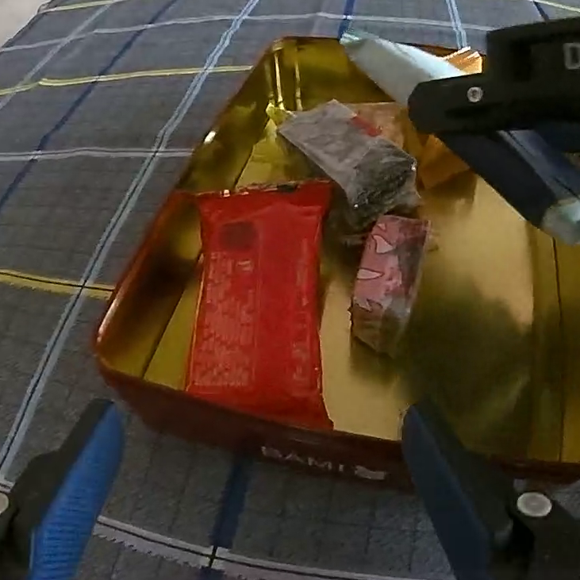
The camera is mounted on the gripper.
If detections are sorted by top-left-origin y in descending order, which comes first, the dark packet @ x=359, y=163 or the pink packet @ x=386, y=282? The pink packet.
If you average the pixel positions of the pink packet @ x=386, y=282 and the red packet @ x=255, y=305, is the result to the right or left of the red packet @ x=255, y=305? Right.
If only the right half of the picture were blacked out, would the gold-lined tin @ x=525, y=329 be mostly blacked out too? Yes.
